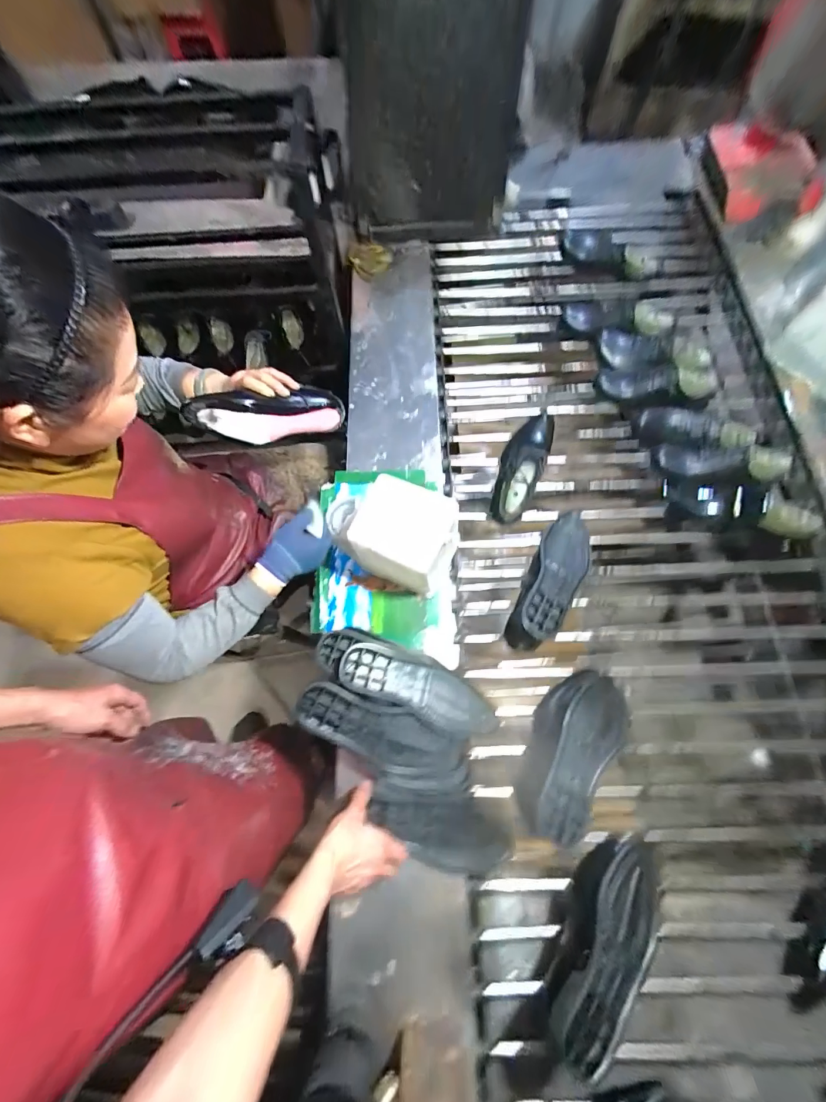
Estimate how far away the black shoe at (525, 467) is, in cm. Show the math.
Edges: (542, 409), (503, 524)
Real size parallel to the image plane ≈ 26.7 cm
Size in pixels = √((542 - 503)² + (524 - 409)²) = 121 px
Focal length ≈ 400 px
Distance from the camera = focal length × real size / size in pixels = 400 × 26.7 / 121 = 88.3 cm
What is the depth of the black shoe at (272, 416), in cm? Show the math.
Edges: (186, 422), (345, 412)
Real size parallel to the image plane ≈ 29.1 cm
Size in pixels = √((345 - 186)² + (422 - 412)²) = 159 px
Distance from the camera = focal length × real size / size in pixels = 400 × 29.1 / 159 = 73.2 cm
